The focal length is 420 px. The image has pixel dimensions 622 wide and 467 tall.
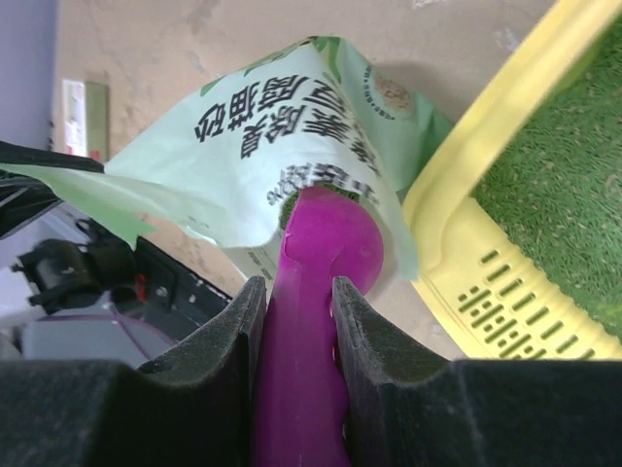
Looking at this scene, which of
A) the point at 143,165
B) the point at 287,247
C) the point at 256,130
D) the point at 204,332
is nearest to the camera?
the point at 204,332

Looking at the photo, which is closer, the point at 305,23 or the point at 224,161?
the point at 224,161

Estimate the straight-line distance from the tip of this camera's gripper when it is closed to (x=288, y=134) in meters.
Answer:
0.095

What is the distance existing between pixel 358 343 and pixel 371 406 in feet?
0.080

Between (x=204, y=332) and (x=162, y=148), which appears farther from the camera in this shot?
(x=162, y=148)

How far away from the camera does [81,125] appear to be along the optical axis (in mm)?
579

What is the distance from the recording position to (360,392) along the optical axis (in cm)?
7.5

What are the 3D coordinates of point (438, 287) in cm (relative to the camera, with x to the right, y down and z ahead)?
(8.9, 3.8, 29.6)

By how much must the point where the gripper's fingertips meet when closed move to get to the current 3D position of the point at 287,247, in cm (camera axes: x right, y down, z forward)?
(-0.6, -1.2, 2.6)

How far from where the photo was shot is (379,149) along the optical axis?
31.0 centimetres

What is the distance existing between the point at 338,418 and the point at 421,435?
5.2 cm

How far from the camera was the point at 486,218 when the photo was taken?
0.283m

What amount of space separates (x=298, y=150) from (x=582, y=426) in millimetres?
184

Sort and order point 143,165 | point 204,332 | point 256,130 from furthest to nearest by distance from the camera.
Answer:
1. point 143,165
2. point 256,130
3. point 204,332

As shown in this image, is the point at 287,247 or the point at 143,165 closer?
the point at 287,247

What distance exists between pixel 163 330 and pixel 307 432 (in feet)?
1.910

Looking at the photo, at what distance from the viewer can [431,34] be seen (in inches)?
14.04

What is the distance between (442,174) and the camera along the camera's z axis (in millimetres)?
278

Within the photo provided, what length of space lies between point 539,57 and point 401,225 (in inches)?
4.27

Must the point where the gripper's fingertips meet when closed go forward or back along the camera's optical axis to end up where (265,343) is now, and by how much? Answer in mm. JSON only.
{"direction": "back", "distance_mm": 32}

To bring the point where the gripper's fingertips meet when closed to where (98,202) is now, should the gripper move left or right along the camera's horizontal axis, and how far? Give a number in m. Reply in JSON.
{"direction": "left", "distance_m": 0.110}

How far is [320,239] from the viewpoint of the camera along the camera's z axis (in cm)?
18.0

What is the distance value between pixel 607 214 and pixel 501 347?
0.130m

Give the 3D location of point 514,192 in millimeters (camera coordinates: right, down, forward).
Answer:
(163, -33, 339)

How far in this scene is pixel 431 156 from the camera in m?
0.323

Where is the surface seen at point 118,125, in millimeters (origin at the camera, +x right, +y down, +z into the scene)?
(-273, -152, 591)

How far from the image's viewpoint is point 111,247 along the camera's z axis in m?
0.599
